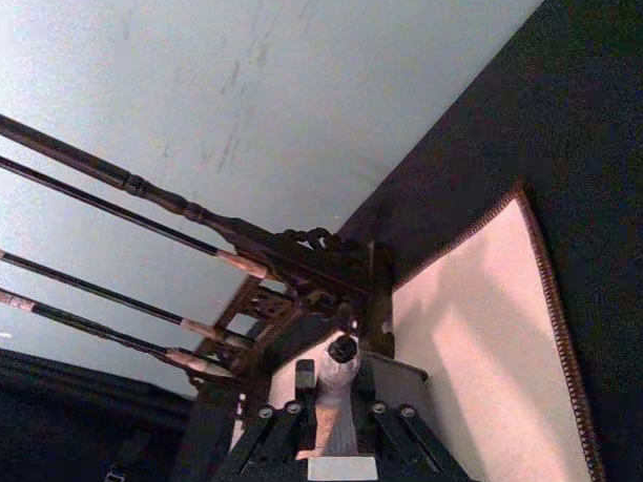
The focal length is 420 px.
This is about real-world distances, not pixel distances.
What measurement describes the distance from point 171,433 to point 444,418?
1.033m

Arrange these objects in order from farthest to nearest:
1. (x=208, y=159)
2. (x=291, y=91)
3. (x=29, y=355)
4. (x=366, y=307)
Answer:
(x=29, y=355)
(x=208, y=159)
(x=291, y=91)
(x=366, y=307)

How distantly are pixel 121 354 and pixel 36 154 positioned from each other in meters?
0.593

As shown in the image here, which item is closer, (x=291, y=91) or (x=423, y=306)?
(x=423, y=306)

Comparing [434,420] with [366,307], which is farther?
[366,307]

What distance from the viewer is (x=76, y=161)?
0.252m

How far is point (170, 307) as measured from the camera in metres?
0.730

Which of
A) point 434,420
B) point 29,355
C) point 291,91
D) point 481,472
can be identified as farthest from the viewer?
point 29,355

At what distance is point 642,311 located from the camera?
0.510ft

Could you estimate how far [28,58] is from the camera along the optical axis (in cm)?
38.4

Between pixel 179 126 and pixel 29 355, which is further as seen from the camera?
pixel 29 355

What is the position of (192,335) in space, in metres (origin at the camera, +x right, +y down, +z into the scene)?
(-0.255, 0.188, 0.814)

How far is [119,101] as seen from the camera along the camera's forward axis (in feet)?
1.345

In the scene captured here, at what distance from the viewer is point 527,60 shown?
283mm

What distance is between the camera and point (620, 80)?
0.674 ft

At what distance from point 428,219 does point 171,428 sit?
100.1cm

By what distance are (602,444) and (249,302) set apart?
0.862 ft

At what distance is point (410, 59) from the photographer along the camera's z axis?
0.346 m

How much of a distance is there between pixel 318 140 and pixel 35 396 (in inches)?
39.37

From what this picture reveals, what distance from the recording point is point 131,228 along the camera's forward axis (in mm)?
567

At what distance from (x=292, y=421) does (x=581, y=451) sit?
109 mm

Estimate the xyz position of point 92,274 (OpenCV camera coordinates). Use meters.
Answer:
(-0.380, 0.056, 0.676)

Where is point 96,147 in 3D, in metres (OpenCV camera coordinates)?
(-0.255, -0.106, 0.460)
